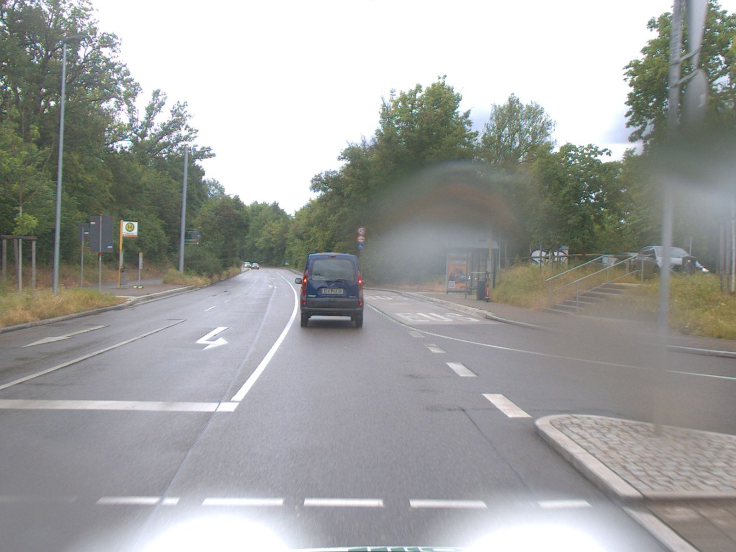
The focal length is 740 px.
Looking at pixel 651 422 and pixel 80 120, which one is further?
pixel 80 120

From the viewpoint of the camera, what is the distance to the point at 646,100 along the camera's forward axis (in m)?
29.1

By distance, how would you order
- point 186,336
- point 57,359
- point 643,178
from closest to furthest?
point 57,359 → point 186,336 → point 643,178

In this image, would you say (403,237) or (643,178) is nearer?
(643,178)

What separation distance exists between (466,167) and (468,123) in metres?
12.3

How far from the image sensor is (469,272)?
3997 cm

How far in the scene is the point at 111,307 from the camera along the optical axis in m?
23.9

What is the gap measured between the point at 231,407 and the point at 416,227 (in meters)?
52.0

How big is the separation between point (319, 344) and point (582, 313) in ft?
35.4

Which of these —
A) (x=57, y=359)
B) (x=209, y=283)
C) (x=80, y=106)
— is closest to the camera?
(x=57, y=359)

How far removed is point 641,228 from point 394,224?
914 inches

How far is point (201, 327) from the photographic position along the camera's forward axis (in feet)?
58.4

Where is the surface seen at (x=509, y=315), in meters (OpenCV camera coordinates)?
(4.28, 1.14, 22.38)

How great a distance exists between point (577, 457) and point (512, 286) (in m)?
26.3

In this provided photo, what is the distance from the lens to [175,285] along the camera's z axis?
4321 centimetres

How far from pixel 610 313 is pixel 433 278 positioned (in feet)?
98.4

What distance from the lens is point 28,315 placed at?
17.7 m

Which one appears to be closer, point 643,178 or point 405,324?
point 405,324

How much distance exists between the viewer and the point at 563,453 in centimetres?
619

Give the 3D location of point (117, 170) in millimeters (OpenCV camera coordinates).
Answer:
(-22884, -9139, 67765)

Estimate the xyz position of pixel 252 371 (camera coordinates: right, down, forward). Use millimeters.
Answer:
(-1671, 1322, 10773)

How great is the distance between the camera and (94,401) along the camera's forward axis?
27.1 ft

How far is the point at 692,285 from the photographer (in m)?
20.3
